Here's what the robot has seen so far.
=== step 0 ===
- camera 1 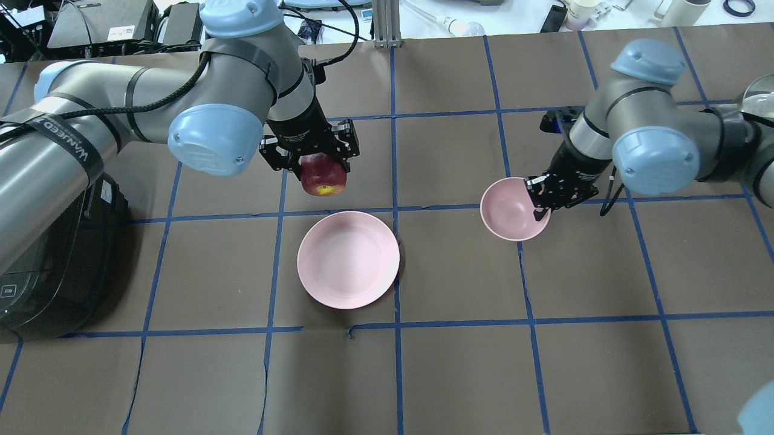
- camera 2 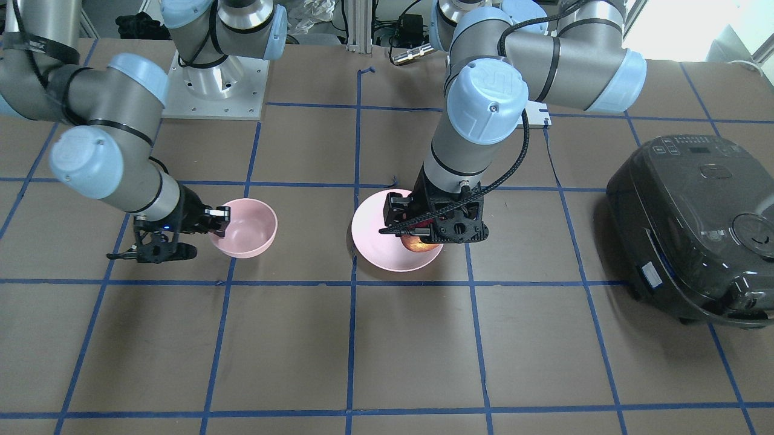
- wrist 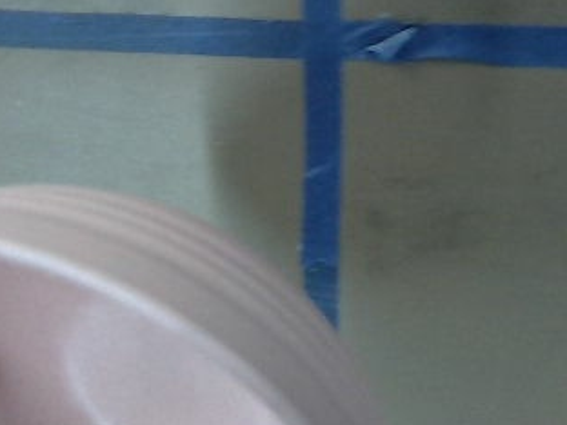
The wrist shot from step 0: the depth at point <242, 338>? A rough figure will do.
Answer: Around 120 mm.
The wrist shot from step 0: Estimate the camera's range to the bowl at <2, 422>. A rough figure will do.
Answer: Its depth is about 189 mm.
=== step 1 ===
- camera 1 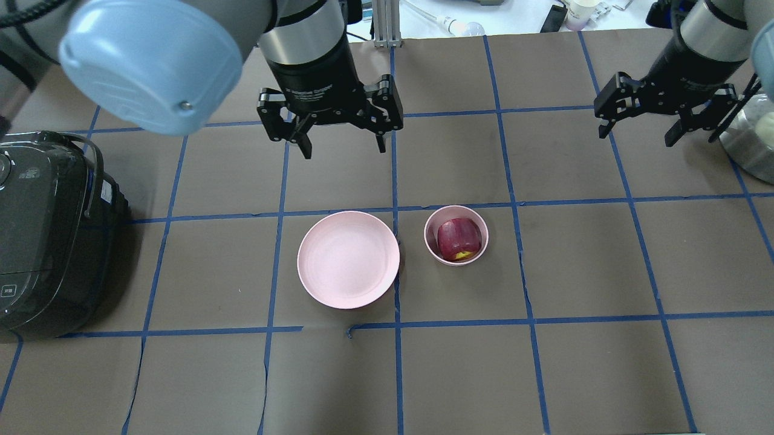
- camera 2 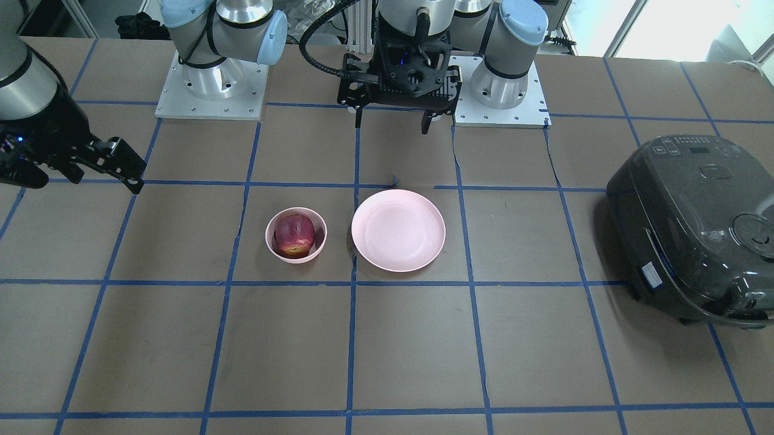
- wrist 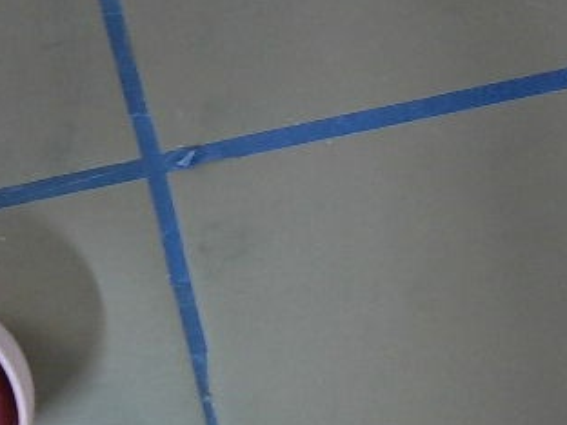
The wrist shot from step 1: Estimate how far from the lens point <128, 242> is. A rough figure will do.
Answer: Roughly 430 mm.
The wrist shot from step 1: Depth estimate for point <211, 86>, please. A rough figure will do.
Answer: Around 411 mm.
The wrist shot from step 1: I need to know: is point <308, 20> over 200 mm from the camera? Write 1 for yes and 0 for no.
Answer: 1
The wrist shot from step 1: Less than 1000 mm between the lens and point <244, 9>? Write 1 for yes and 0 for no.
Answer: 1
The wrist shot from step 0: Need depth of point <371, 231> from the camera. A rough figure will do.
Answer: Point <371, 231> sits about 222 mm away.
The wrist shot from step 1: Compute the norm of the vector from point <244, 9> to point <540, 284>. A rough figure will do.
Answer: Just about 201 mm.
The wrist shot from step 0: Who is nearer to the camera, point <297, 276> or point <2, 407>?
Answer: Closer: point <2, 407>
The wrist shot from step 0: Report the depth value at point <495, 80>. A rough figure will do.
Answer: Estimated at 201 mm.
